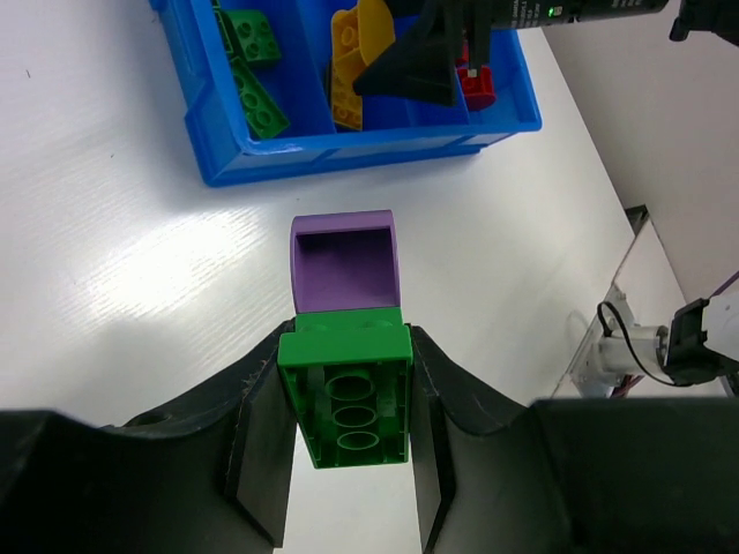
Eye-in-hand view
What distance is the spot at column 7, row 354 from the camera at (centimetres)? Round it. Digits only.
25
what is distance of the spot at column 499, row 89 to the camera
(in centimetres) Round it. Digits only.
49
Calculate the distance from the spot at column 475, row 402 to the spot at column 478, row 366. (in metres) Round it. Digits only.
0.42
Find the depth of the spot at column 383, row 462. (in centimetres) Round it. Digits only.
15
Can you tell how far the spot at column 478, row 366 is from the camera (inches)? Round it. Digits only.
19
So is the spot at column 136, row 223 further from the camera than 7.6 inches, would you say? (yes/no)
Yes
